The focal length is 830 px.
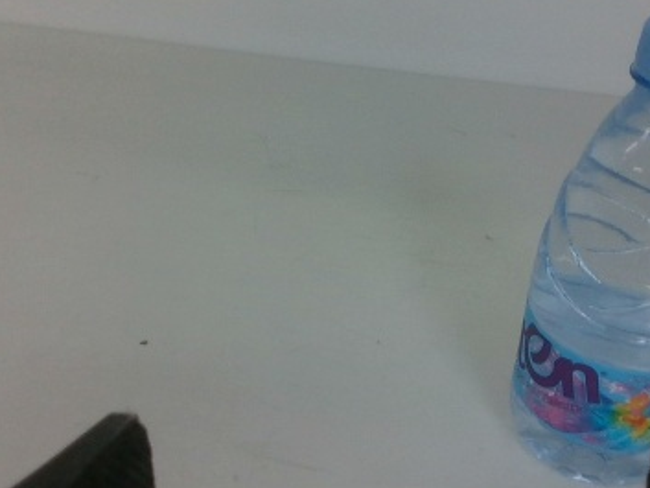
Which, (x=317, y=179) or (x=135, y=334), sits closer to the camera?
(x=135, y=334)

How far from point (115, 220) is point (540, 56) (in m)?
0.34

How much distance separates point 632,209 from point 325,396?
0.15 metres

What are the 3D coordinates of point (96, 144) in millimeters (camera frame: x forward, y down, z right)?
(514, -60, -138)

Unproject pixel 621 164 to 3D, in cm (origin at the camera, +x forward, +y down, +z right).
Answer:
(23.9, -2.3, 8.6)

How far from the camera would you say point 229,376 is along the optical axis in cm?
34.9

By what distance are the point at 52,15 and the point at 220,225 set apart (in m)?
0.34

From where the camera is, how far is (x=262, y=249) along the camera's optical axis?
0.42 m

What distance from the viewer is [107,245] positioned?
42.5 centimetres

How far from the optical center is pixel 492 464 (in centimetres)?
31.2

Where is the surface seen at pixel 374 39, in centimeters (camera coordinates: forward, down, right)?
(62.9, -15.4, 3.8)

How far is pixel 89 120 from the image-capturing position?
0.54 metres

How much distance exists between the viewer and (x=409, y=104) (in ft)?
1.92

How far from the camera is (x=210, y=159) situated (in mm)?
502

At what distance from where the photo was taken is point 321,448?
0.32 meters

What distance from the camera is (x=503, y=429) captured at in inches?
12.86

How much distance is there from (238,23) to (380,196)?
0.25 metres

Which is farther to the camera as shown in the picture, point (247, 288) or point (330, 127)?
point (330, 127)

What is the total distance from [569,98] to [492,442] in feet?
1.17

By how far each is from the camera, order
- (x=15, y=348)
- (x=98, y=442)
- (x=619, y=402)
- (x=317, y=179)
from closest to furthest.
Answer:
(x=98, y=442) < (x=619, y=402) < (x=15, y=348) < (x=317, y=179)

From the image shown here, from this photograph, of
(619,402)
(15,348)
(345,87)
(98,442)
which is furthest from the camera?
(345,87)

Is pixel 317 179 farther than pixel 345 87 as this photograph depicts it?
No

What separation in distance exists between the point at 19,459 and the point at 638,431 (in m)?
0.22
